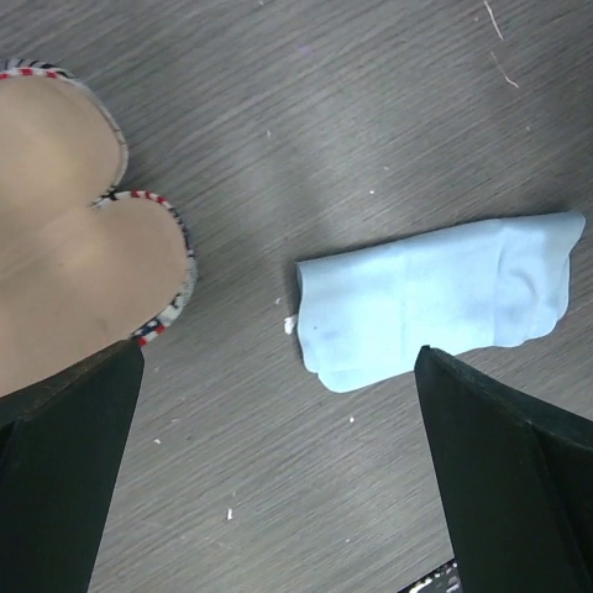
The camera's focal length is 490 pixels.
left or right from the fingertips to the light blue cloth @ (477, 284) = Right.
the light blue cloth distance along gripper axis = 7.2 cm.
